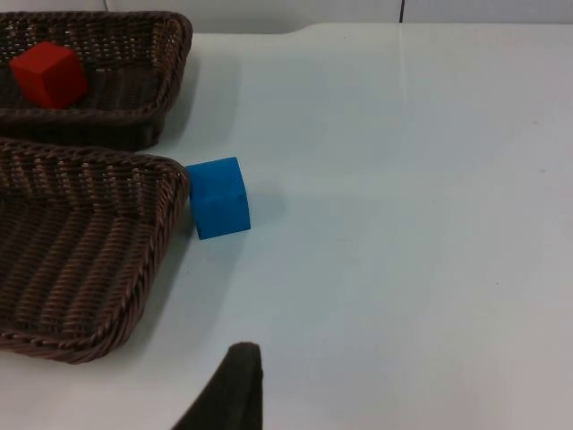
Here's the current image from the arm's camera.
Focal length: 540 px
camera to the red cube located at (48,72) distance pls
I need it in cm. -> about 56.5 cm
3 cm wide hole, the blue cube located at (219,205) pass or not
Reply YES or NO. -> NO
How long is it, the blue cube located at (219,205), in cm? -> about 6.7 cm
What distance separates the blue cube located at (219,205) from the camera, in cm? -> about 47.3 cm
